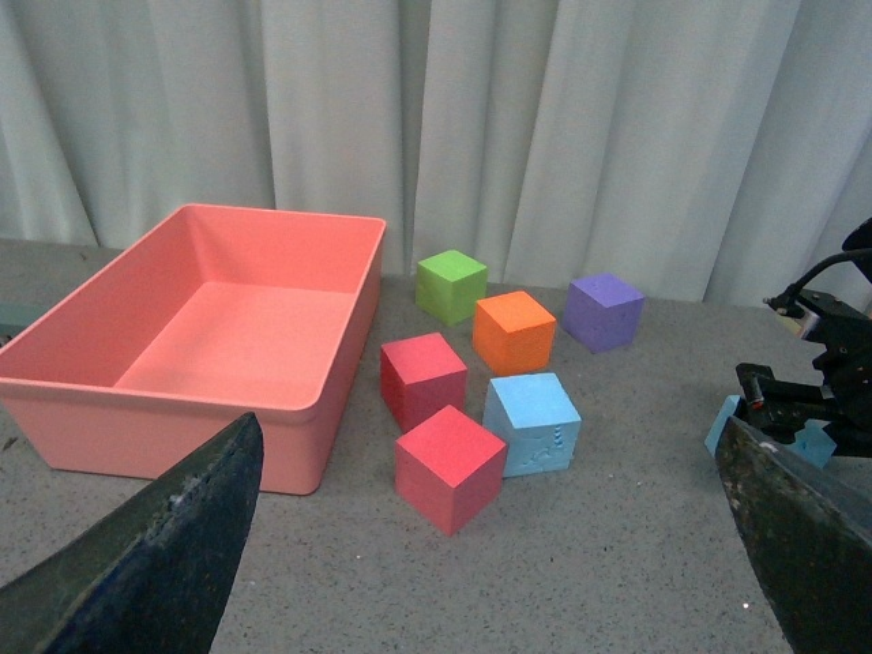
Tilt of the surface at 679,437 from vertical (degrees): 90 degrees
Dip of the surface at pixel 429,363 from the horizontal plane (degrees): 0 degrees
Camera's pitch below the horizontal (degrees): 33 degrees
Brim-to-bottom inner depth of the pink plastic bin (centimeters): 9.9 cm
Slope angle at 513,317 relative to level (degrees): 2 degrees
